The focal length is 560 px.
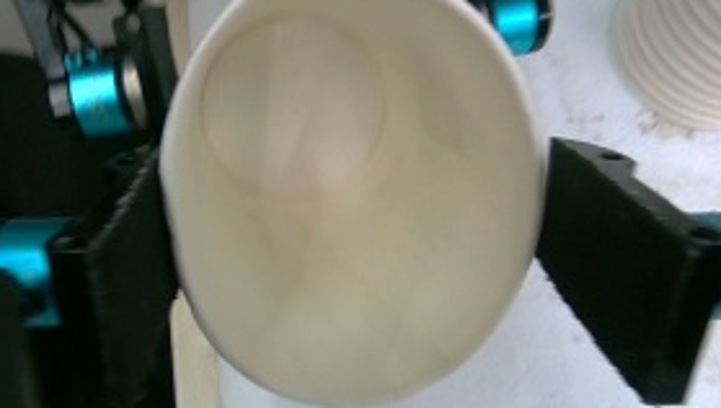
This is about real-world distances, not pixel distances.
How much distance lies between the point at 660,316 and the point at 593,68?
0.173m

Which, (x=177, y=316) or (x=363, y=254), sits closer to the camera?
(x=363, y=254)

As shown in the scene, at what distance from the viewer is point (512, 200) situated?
0.105 m

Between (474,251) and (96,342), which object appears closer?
(96,342)

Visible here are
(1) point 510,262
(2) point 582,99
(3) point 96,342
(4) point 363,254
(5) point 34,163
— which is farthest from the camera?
(5) point 34,163

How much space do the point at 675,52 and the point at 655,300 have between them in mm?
156

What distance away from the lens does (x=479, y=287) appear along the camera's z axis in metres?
0.108

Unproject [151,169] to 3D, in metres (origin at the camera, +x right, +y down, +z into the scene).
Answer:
(-0.034, -0.006, 0.089)

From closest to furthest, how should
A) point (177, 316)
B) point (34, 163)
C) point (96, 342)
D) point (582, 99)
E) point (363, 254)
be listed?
point (96, 342) < point (363, 254) < point (177, 316) < point (582, 99) < point (34, 163)

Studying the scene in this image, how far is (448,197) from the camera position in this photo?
122mm

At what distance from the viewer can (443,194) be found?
12.4cm

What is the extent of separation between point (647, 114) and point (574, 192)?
151 millimetres

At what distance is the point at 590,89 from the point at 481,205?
0.450 feet

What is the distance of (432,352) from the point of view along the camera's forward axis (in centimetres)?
10.4

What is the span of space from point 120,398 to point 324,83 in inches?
3.36

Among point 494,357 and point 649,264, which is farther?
point 494,357

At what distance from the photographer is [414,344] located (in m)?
0.106

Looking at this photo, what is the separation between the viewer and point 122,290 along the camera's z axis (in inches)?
2.93

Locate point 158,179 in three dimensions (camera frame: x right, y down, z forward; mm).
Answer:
(-33, -4, 89)

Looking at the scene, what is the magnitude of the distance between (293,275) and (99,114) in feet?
0.170

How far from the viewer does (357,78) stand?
13.3 centimetres

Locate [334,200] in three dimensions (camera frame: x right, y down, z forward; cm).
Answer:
(-0.7, -0.1, 14.1)

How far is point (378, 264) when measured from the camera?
0.125 m
